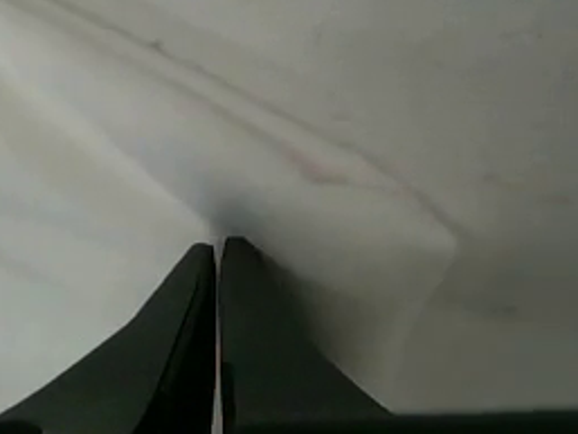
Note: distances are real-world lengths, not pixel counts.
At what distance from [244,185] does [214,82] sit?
2.1 centimetres

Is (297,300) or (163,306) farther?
(297,300)

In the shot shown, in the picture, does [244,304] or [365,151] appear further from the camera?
[365,151]

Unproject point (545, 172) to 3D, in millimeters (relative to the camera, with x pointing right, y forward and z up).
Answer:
(36, 125, 6)

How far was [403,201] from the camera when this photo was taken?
138 millimetres

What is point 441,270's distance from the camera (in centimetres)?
13.7

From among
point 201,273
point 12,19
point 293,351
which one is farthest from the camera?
point 12,19

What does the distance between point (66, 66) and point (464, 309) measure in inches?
3.31

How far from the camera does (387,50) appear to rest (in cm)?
13.4

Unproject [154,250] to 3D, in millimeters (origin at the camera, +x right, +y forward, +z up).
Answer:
(-25, 162, -6)

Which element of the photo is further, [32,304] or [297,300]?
[32,304]

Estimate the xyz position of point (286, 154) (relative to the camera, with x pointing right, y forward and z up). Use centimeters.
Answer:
(-0.1, 14.6, 1.1)

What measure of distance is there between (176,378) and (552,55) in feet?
0.22

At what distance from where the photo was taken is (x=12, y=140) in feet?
0.55

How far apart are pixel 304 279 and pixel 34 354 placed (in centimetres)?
7.3

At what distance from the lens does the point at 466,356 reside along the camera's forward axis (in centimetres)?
13.9

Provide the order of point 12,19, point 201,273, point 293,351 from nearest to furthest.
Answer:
1. point 293,351
2. point 201,273
3. point 12,19

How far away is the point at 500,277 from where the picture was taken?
13.2 centimetres

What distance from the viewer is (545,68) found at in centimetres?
12.1

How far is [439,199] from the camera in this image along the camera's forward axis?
135 millimetres

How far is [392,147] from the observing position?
0.14m

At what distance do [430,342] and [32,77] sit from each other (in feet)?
0.29

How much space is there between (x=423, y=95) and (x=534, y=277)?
31 millimetres
